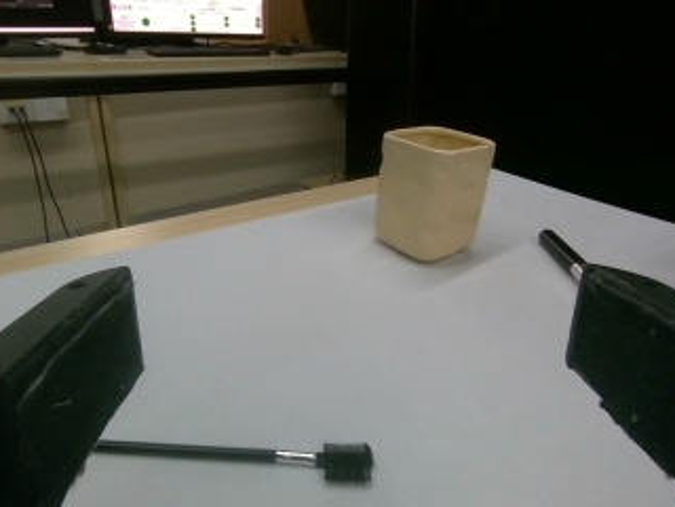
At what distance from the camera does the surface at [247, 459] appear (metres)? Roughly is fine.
0.23
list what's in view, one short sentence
A cream square cup, a thin black brush with a bristly head, another black-handled tool, two gripper fingers, a covered table, and monitors on a desk behind.
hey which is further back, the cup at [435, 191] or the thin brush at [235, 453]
cup
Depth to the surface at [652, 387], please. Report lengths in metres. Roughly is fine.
0.07
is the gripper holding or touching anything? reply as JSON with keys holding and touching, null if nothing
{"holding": null, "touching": null}
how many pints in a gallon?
8 pints
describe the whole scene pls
A table with a pale covering has a cream square cup standing towards the back, a thin black brush lying near the front and a black-handled tool on the right. Two dark gripper fingers come in from the left and right edges. Behind the table is a desk with lit monitors, with some cables and a wall socket below it.
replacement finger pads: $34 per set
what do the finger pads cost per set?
They cost $34 per set.
